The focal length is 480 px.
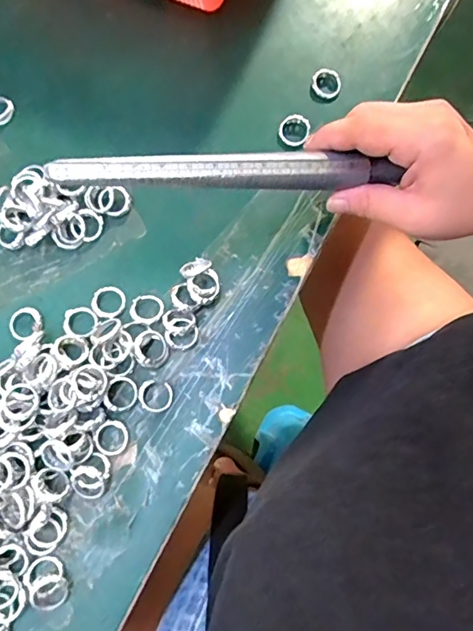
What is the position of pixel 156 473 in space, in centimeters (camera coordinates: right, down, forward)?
(-5.0, 9.9, 30.3)

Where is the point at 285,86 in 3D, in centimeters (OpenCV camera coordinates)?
(3.6, -16.9, 35.8)

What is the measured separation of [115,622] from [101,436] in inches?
4.20

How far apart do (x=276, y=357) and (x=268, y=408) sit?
0.108m

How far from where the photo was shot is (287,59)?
35.9cm

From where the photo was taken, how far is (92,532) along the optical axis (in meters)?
0.294

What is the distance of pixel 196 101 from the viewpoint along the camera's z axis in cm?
35.5

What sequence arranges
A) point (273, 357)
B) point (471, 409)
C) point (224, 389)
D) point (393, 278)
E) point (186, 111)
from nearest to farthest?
1. point (471, 409)
2. point (224, 389)
3. point (186, 111)
4. point (393, 278)
5. point (273, 357)

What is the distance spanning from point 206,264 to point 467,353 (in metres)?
0.168

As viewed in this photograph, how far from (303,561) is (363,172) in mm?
218

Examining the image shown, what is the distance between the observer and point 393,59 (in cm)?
36.2

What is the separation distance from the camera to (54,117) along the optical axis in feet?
1.162

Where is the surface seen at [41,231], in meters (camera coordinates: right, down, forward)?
(-0.131, -0.056, 0.323)

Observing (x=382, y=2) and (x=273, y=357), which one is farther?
(x=273, y=357)

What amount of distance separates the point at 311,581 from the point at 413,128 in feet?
0.732

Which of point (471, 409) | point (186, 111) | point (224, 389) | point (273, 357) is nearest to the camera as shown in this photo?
point (471, 409)

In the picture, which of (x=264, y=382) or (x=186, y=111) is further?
(x=264, y=382)

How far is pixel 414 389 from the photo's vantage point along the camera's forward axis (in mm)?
238

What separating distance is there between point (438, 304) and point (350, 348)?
0.094 metres

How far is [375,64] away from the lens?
1.187 ft

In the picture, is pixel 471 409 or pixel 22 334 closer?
pixel 471 409

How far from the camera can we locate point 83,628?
28.3 centimetres

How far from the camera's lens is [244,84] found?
0.357 metres
